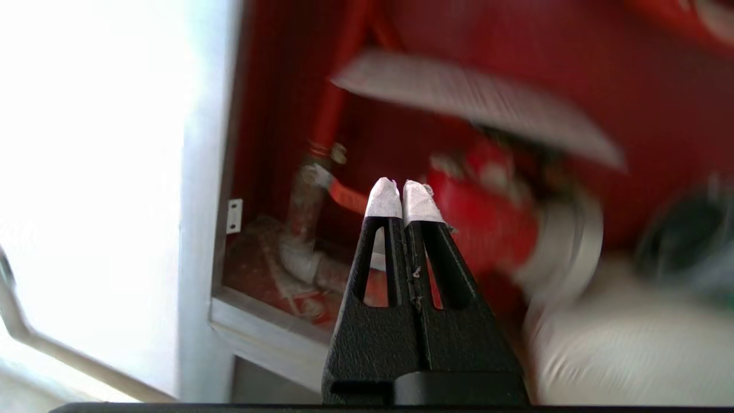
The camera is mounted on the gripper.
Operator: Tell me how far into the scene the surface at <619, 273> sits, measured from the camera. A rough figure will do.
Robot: About 0.36 m from the camera.
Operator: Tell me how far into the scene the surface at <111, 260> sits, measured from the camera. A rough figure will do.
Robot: About 0.76 m from the camera.
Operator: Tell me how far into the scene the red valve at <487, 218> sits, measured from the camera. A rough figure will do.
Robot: About 0.31 m from the camera.
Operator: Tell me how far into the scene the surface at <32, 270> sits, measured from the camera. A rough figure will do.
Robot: About 0.86 m from the camera.
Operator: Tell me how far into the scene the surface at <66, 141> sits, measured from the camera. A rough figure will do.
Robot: About 0.63 m from the camera.
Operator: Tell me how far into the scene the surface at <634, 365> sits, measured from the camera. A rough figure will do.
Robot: About 0.32 m from the camera.
